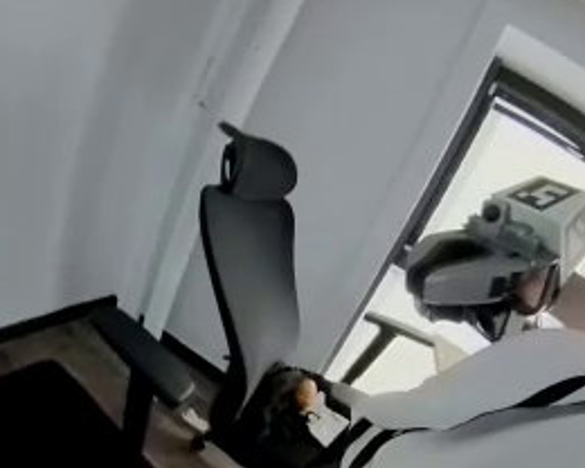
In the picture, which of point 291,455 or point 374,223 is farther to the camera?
point 374,223

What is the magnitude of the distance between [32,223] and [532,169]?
82.21 inches

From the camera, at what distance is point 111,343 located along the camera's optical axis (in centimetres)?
54.3

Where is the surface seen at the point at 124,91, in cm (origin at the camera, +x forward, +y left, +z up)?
(131.1, 65.0, 60.9)

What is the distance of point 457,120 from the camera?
117.3 cm

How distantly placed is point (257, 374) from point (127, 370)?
94.0 centimetres

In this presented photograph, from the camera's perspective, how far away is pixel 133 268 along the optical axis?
1.36 metres

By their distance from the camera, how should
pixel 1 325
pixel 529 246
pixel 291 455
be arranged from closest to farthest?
pixel 529 246 < pixel 291 455 < pixel 1 325

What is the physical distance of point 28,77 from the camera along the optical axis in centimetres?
93.2

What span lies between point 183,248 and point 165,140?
41.7 centimetres

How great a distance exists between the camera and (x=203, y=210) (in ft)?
2.20

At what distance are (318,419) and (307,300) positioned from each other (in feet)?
1.70

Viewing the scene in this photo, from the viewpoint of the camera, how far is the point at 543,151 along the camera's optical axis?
1.41m

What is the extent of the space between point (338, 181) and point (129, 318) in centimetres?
90.3

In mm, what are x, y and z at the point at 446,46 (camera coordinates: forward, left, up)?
(1164, -534, 682)

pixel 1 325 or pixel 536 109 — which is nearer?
pixel 1 325

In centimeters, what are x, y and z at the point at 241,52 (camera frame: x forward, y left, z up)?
(117.3, 16.1, 63.1)

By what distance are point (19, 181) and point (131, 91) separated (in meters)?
0.57

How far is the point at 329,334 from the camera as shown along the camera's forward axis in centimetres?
132.1

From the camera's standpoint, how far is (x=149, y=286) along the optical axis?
1.36 m

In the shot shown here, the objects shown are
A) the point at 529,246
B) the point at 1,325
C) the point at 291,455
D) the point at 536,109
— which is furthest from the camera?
the point at 536,109

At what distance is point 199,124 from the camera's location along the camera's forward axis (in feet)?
4.02

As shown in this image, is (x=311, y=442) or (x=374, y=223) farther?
(x=374, y=223)
